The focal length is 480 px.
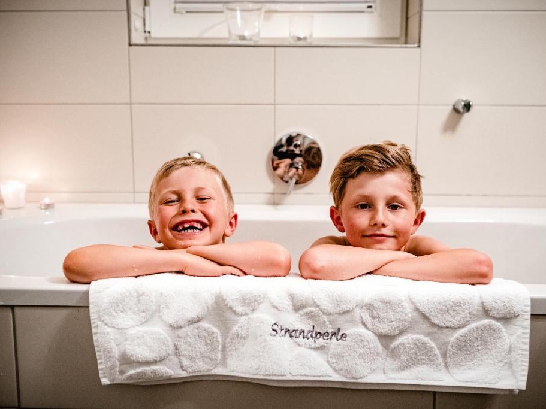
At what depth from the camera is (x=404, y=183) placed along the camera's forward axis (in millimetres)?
1033

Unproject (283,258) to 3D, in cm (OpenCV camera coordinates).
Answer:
(2, 10, 89)

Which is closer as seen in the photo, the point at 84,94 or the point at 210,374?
the point at 210,374

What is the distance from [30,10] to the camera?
156 cm

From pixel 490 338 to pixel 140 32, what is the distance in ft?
4.75

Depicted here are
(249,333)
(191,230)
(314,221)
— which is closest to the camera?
(249,333)

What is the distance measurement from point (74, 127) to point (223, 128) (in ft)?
1.63

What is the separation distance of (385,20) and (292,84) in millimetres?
445

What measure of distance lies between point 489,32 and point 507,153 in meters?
0.39

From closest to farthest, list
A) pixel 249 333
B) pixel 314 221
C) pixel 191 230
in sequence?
1. pixel 249 333
2. pixel 191 230
3. pixel 314 221

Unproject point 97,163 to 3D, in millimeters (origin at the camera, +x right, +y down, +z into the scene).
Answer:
(-590, -137, 1636)

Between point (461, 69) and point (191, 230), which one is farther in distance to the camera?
point (461, 69)

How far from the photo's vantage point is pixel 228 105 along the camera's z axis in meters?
1.58

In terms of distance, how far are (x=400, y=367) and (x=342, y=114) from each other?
95cm

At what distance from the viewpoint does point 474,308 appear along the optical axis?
792 mm

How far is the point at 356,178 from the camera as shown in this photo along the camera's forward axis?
1.04m

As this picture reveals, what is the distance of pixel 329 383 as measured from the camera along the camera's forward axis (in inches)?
32.7

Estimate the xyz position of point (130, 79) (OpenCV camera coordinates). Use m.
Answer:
(-0.46, -0.41, 1.58)

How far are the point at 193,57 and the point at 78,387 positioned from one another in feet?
3.47

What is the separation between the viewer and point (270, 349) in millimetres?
820

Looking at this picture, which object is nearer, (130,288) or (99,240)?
(130,288)

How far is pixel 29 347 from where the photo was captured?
87 cm

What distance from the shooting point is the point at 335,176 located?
3.62ft
